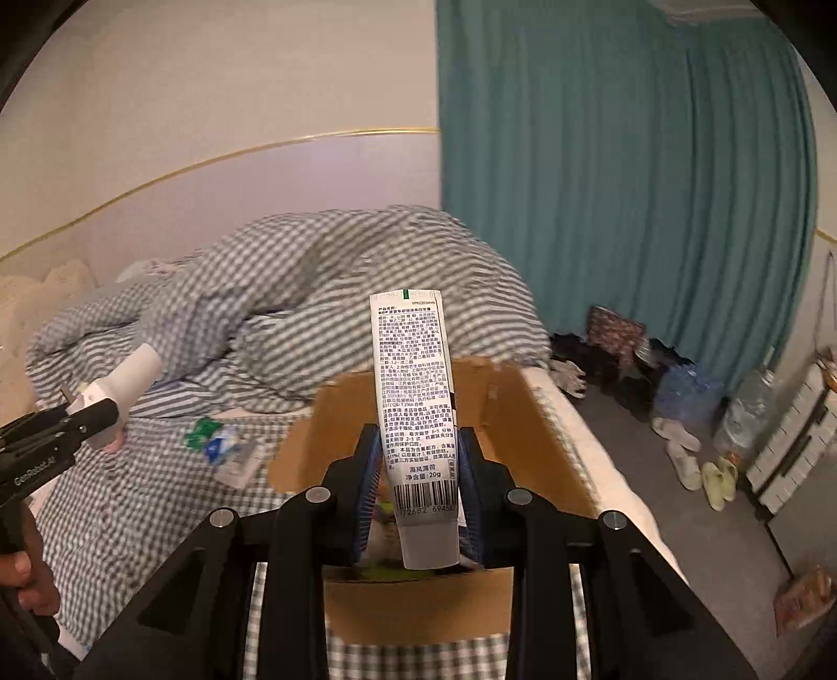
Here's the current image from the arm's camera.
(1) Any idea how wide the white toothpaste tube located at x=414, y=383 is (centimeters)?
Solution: approximately 2.8 centimeters
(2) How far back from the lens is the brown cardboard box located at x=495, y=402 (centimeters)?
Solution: approximately 45.0 centimeters
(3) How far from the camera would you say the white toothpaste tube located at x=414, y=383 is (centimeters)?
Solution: approximately 12.4 centimeters
